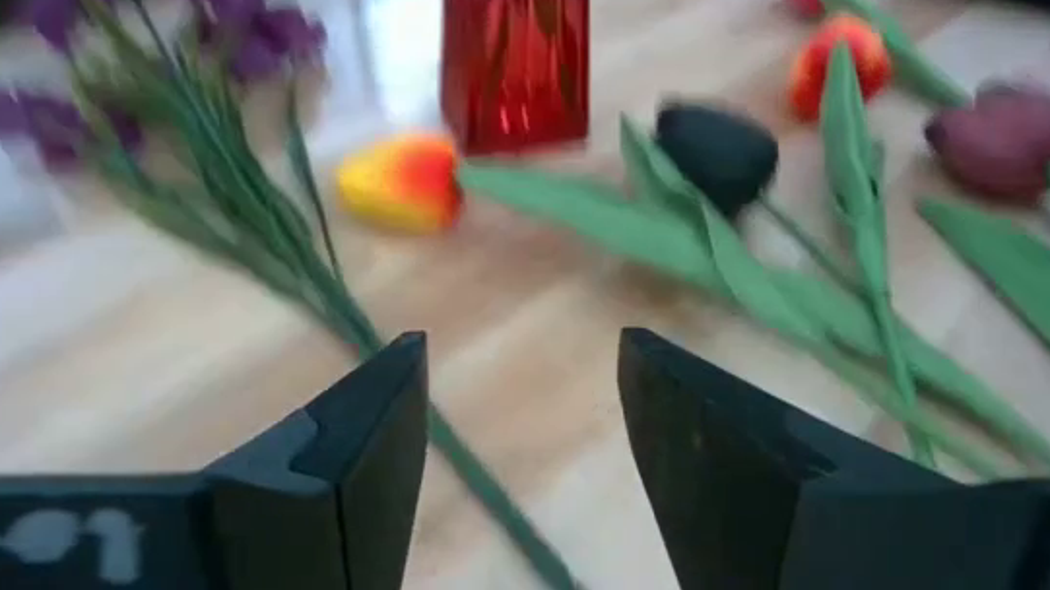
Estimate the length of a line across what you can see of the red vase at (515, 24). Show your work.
True span ≈ 5.4 cm
Opposite edges: (443, 24), (587, 24)
Span in the image = 587 − 443 = 144 px
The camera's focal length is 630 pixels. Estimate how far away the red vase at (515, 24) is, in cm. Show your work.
Depth = focal length × true span / span in the image = 630 × 5.4 / 144 = 23.6 cm
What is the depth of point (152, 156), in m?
0.252
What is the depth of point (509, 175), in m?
0.197
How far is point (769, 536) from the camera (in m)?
0.063
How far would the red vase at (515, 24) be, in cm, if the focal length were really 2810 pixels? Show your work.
Depth = focal length × true span / span in the image = 2810 × 5.4 / 144 = 105.4 cm
